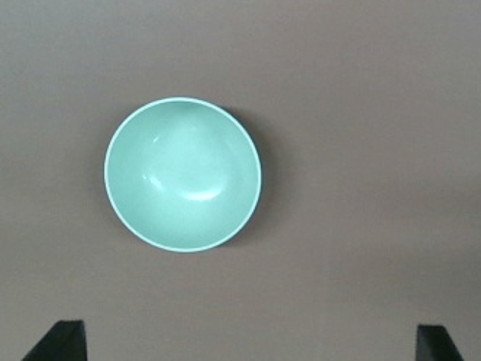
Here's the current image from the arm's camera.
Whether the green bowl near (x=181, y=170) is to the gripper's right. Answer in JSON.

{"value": false}

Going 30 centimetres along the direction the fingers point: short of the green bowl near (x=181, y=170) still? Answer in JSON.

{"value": true}

